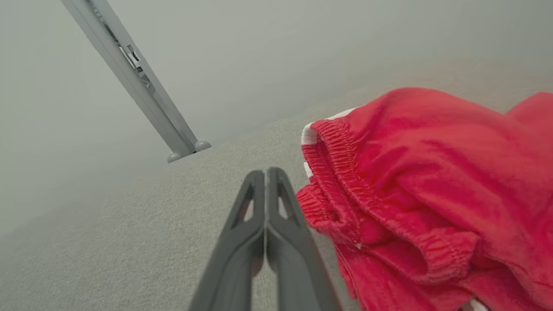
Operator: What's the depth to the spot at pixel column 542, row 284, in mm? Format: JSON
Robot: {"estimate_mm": 151}
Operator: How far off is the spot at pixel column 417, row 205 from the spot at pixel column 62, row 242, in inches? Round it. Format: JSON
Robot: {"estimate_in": 18}
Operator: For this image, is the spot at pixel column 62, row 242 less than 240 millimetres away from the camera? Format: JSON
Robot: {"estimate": false}
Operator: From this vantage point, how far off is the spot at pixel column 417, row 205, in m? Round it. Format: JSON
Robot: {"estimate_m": 0.19}
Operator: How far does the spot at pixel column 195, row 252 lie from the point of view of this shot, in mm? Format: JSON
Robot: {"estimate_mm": 302}
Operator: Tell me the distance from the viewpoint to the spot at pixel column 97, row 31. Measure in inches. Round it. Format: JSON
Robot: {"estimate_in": 26}
